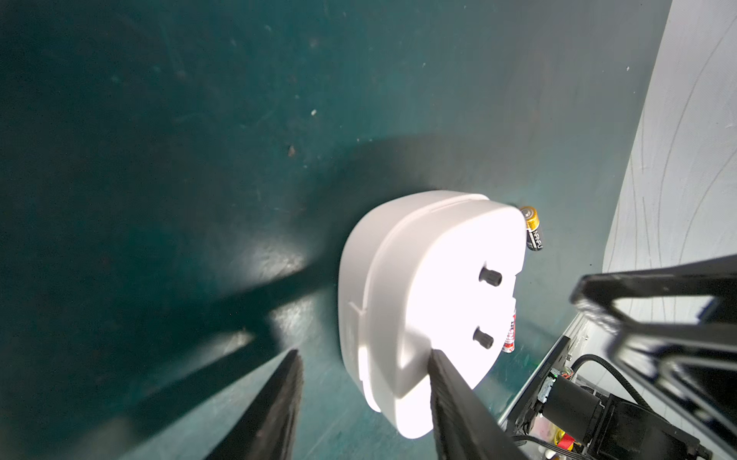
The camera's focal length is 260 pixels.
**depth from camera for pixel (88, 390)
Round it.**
6 cm

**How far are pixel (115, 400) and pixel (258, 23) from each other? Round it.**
10 cm

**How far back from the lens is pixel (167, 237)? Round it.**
7 cm

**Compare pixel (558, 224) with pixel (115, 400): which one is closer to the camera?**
Pixel (115, 400)

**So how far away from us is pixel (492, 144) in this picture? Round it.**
16 cm

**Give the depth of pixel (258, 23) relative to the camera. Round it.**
7 cm

